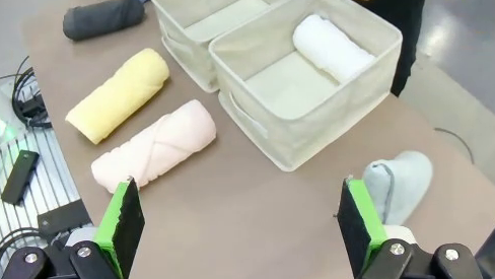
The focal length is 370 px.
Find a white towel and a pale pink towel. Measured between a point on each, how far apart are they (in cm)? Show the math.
White towel: pixel (319, 40), depth ≈ 69.6 cm
Pale pink towel: pixel (182, 133), depth ≈ 60.1 cm
Gap across the image ≈ 30.1 cm
Depth gap = 69.6 - 60.1 = 9.5 cm
Distance = √(gap across the image² + depth gap²) = √(30.1² + 9.5²) = 31.6 cm
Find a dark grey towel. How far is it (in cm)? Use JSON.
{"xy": [109, 16], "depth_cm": 85.5}
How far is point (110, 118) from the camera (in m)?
0.662
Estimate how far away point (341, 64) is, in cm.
65.7
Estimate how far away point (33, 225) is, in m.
0.731
